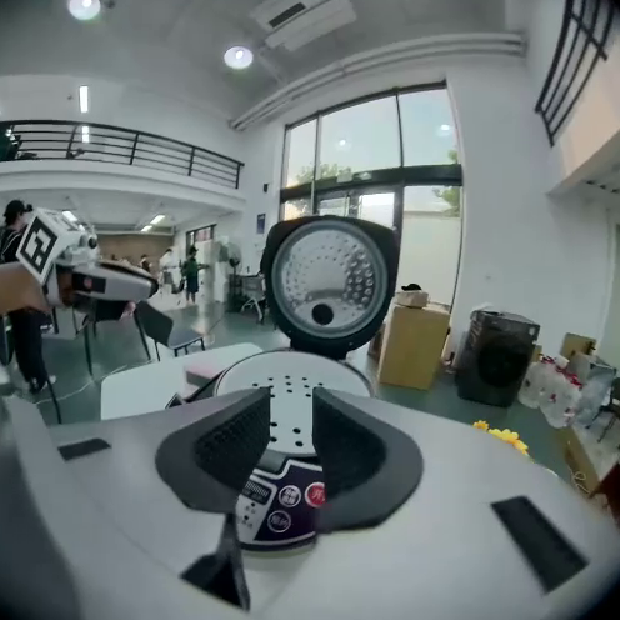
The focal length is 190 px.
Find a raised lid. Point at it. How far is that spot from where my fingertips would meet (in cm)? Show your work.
Where the fingertips would meet: pixel (281, 387), depth ≈ 10.7 cm
Raised lid: pixel (330, 283), depth ≈ 37.9 cm
Forward = object depth - fingertip depth = 37.9 - 10.7 = 27.2 cm
Right of the fingertips ≈ 8.2 cm
Down from the fingertips ≈ -8.4 cm
Distance = sqrt(forward^2 + right^2 + down^2) = sqrt(27.2^2 + 8.2^2 + (-8.4)^2) = 29.6 cm
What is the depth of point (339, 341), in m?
0.380
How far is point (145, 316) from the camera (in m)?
1.260
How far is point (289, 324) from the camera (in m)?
0.418
